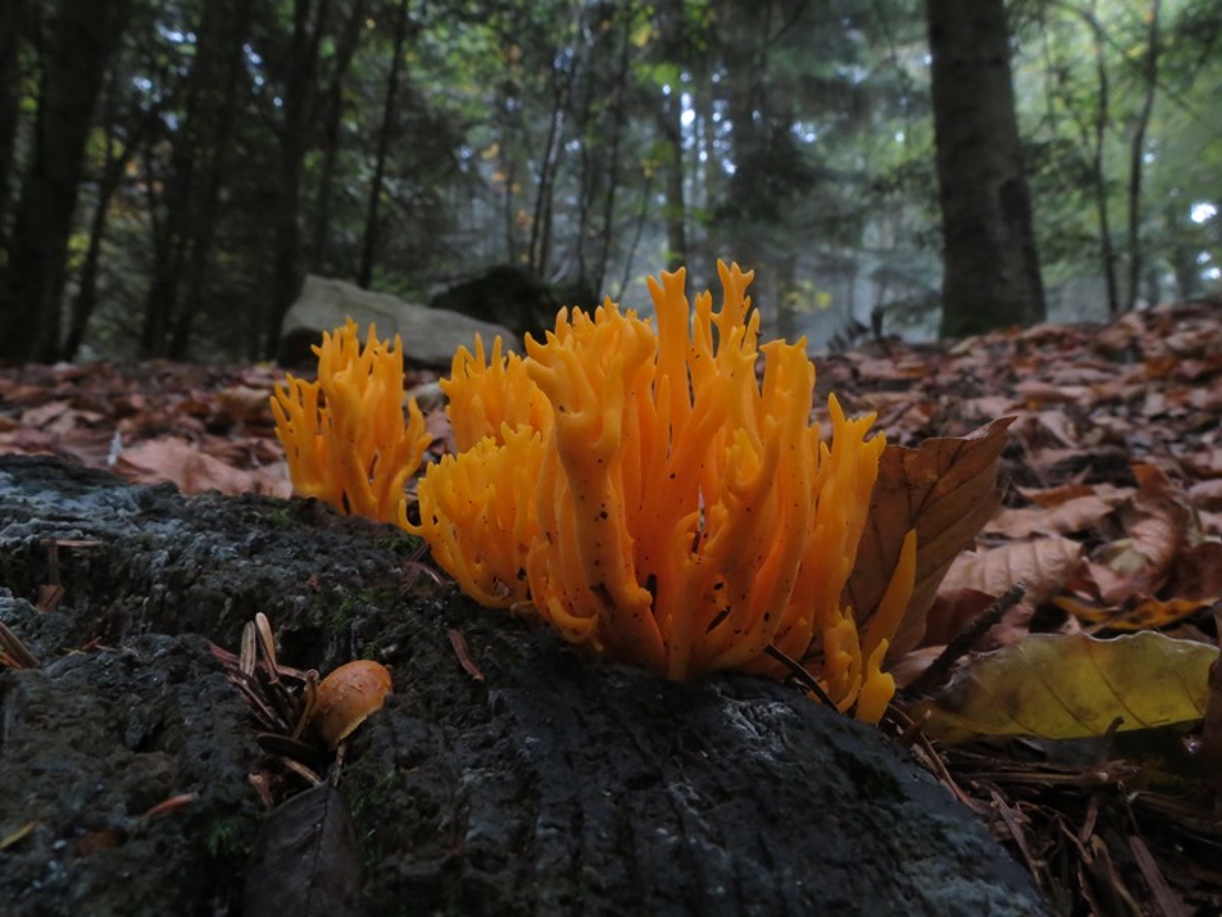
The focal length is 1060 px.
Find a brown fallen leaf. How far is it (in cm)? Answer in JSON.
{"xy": [935, 515], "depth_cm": 27.0}
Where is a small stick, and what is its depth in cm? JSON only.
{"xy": [964, 642], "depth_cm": 26.3}
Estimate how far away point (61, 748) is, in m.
0.21
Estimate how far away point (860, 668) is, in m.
0.23
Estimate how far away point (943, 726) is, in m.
0.26
